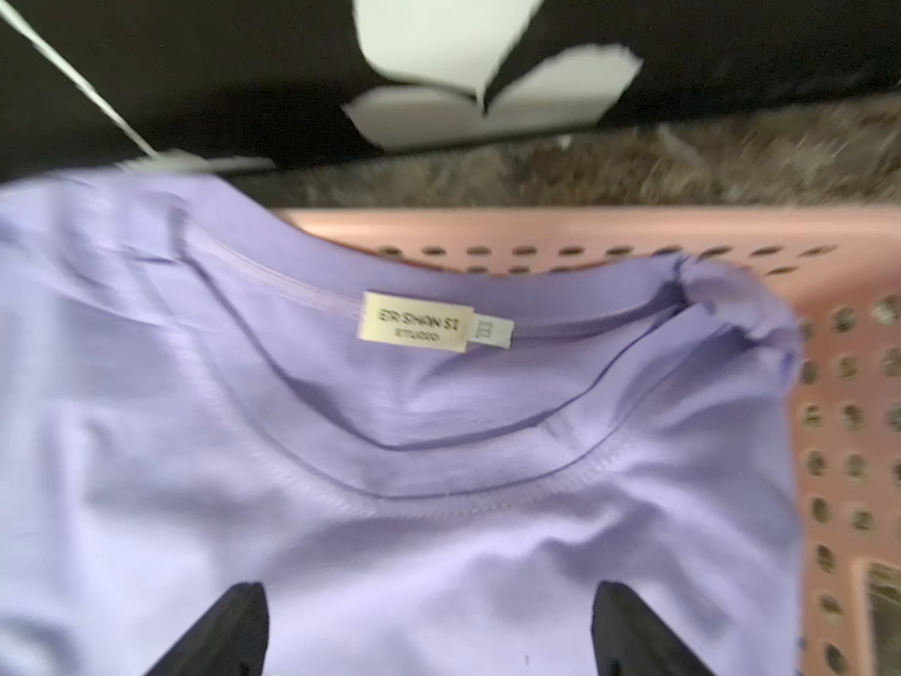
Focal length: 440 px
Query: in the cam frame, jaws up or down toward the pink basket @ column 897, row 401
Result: up
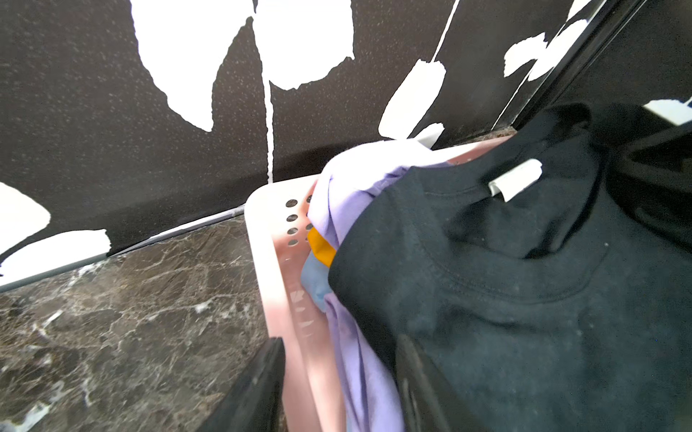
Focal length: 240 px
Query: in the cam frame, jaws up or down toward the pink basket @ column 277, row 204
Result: up
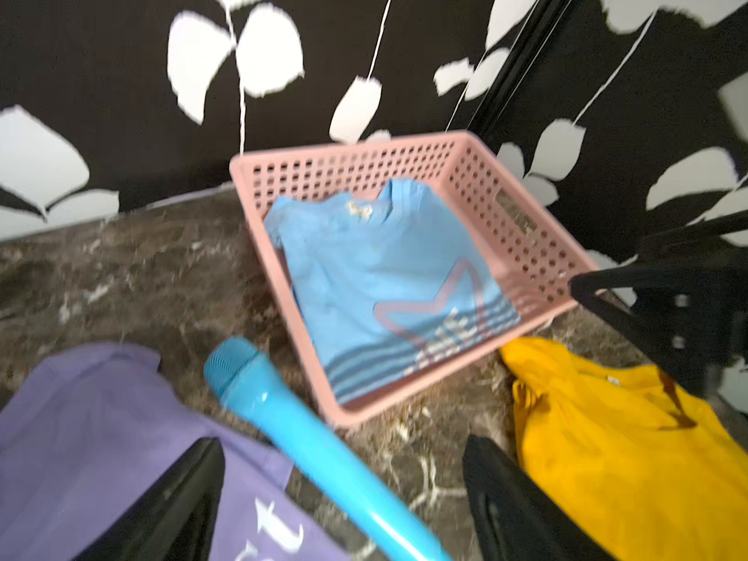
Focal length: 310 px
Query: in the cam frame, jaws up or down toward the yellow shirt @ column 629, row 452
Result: down
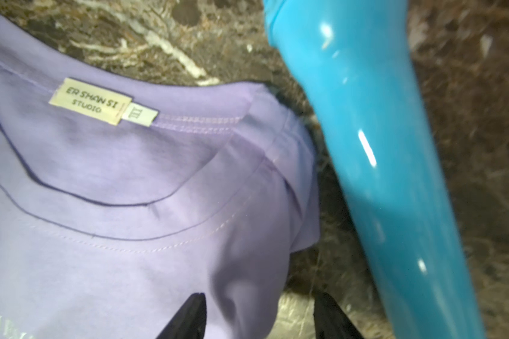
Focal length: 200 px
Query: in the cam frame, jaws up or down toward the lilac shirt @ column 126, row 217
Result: up
